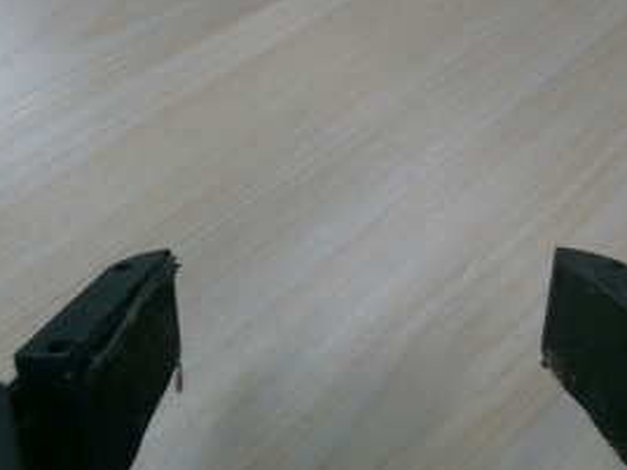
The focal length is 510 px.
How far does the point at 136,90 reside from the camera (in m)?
0.18

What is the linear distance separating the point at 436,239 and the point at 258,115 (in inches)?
2.87

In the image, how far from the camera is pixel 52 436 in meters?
0.07

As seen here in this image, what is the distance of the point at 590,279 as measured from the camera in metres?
0.08

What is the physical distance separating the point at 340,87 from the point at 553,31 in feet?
0.29

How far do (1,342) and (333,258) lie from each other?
0.297ft

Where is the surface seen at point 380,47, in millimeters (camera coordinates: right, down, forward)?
(25, -69, 188)

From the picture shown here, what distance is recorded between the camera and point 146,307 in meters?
0.08

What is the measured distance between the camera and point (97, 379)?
0.07 metres

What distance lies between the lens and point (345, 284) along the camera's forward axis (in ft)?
0.46

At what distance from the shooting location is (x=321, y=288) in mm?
139

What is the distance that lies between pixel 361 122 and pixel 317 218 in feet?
0.13

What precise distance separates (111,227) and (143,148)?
0.03 m

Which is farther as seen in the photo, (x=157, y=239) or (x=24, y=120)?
(x=24, y=120)

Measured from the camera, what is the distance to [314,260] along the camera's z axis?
0.469ft

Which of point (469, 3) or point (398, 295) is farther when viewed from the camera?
point (469, 3)

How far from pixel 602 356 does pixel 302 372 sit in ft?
0.23

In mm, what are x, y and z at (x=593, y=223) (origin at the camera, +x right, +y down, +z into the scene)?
(83, -3, 148)

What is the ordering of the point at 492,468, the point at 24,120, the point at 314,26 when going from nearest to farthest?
the point at 492,468 < the point at 24,120 < the point at 314,26

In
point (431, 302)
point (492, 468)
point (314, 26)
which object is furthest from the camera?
point (314, 26)

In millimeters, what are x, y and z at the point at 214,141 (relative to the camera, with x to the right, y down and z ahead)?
(-32, -30, 166)

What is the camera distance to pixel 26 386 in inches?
2.54
